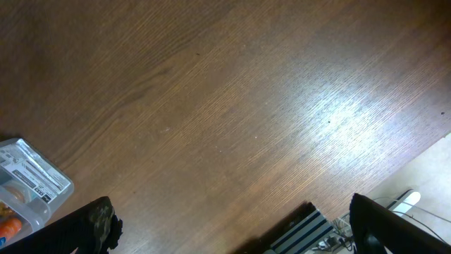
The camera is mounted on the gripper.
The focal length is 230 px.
Check whether the orange bottle at pixel (11, 226) lies right of the TCP.
Answer:
no
Are the gripper fingertips closer than 10 centimeters to the container at pixel (36, 188)?
Answer:
no
The ribbed black strip at pixel (309, 221) is on the left or the right of the end effector?
Answer:
right
Looking at the wrist feed, should the fingers be moved up or down to point at the ribbed black strip at pixel (309, 221)?
Answer:
down
